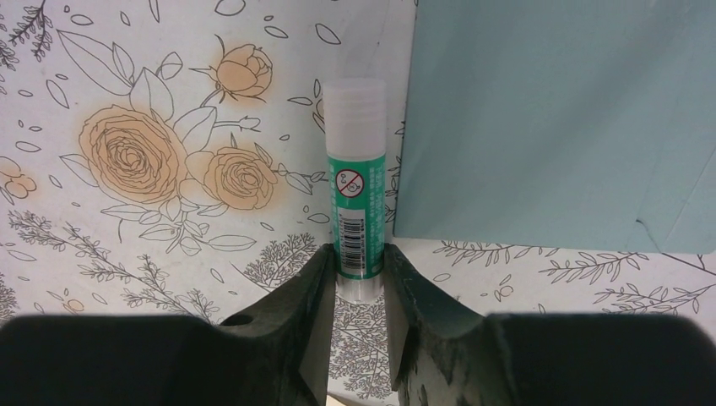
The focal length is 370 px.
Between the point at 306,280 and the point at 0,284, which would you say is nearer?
the point at 306,280

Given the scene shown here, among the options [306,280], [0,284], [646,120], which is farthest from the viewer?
[0,284]

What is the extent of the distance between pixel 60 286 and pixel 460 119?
0.194 m

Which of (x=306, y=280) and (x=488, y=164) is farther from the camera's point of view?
(x=488, y=164)

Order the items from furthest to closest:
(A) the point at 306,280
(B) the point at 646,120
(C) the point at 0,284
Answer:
(C) the point at 0,284, (B) the point at 646,120, (A) the point at 306,280

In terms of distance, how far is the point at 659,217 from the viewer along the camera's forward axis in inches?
5.56

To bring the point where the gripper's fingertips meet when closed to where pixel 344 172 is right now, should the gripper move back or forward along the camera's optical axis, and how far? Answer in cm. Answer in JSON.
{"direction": "back", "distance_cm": 3.2}

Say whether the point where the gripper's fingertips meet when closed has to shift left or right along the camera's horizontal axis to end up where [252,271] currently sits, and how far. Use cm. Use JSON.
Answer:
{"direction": "left", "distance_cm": 4.7}

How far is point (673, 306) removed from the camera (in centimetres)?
16.4

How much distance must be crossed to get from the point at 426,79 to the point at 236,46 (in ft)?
0.205

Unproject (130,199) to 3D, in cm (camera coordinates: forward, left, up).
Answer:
(14.6, 9.3, 0.3)

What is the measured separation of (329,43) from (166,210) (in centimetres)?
9.3

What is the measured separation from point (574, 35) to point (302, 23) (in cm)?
8.4

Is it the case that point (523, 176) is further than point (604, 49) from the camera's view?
Yes

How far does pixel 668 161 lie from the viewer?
13.0 cm

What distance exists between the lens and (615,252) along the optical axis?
15.1 centimetres

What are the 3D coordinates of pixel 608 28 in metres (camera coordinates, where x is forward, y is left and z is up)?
(0.110, -0.075, 0.055)

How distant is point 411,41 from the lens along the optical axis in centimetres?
11.5

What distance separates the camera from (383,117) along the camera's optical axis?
0.115 m

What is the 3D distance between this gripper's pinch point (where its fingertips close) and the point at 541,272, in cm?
8.0

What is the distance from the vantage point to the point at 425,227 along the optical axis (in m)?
0.148

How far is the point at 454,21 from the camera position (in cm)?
11.1

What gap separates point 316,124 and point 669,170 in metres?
0.129

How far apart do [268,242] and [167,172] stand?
4.7 centimetres

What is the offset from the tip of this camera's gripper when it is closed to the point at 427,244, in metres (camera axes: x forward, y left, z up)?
(0.002, -0.028, 0.003)

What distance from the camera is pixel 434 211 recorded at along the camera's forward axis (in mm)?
144

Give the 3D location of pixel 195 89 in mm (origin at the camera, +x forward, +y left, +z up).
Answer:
(124, 57, 40)
